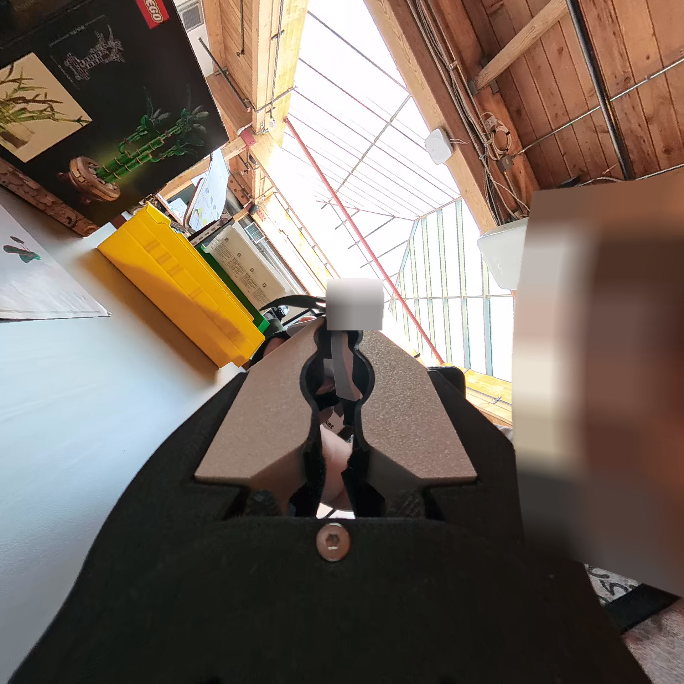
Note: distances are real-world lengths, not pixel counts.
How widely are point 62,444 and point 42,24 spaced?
36.5cm

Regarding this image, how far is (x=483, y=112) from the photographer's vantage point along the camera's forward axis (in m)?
2.363

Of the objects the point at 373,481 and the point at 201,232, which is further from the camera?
the point at 201,232

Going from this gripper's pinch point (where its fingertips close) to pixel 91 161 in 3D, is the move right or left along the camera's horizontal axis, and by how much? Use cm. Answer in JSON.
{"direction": "left", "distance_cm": 30.5}

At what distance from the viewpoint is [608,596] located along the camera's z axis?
211 millimetres

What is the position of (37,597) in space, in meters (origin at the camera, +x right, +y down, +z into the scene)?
(-0.112, 0.094, 0.106)

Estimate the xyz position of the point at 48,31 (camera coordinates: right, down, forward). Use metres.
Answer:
(-0.263, -0.279, 0.257)

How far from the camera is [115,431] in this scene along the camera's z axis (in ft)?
0.651

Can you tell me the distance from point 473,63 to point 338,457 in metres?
3.229

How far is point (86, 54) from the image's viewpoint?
0.282 m

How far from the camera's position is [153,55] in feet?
1.036

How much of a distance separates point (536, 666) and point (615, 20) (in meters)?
2.961

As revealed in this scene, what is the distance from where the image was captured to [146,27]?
0.296 metres

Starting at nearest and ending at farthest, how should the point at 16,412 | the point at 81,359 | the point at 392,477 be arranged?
the point at 392,477
the point at 16,412
the point at 81,359

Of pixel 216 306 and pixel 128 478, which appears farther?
pixel 216 306

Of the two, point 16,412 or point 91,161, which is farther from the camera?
point 91,161

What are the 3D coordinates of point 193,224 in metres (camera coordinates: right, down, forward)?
(-0.634, -0.503, 1.226)

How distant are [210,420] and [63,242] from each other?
427 millimetres

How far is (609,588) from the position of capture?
215 millimetres

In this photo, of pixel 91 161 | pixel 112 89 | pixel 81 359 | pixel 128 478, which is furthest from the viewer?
pixel 91 161

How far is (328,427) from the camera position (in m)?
0.412

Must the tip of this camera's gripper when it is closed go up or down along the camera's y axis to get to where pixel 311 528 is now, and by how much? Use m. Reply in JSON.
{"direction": "down", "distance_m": 0.048}

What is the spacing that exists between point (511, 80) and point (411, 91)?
77.3 centimetres

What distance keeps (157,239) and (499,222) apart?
2801mm

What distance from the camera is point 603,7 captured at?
65.80 inches

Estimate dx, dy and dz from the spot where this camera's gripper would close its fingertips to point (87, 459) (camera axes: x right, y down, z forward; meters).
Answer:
(-0.146, 0.081, 0.012)

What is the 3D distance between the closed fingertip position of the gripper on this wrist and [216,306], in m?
0.419
